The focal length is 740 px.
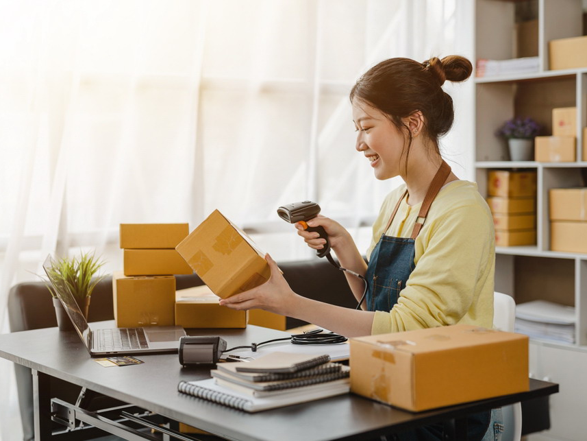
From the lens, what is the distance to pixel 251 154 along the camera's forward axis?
3647 millimetres

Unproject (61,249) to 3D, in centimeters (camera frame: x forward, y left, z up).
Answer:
(302, 95, -12)

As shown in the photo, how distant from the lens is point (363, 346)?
1.40 m

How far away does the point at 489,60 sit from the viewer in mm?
4024

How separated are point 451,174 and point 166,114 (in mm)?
1682

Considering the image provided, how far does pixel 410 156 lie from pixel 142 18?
1699mm

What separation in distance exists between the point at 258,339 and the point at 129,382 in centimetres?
53

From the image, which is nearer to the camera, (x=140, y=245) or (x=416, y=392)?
(x=416, y=392)

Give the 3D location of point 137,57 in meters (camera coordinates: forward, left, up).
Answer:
(3.19, 0.68, 0.70)

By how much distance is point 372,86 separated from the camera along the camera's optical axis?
1955 mm

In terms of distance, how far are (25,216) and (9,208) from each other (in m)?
0.06

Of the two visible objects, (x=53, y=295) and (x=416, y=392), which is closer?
(x=416, y=392)

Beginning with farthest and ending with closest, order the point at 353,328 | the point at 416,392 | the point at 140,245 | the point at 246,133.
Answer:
the point at 246,133, the point at 140,245, the point at 353,328, the point at 416,392

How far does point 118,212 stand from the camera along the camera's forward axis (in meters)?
3.18

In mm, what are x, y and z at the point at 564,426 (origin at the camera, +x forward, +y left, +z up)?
(3597, -1309, -994)

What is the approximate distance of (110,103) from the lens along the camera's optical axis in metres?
3.14

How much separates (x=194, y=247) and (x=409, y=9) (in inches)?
117

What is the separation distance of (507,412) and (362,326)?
628 millimetres

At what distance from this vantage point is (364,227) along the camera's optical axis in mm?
4203

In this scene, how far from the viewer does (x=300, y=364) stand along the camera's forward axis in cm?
143

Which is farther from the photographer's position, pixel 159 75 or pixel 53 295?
pixel 159 75

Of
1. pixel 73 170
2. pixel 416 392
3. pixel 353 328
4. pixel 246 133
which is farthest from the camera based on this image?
pixel 246 133

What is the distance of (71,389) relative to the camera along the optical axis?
266 centimetres
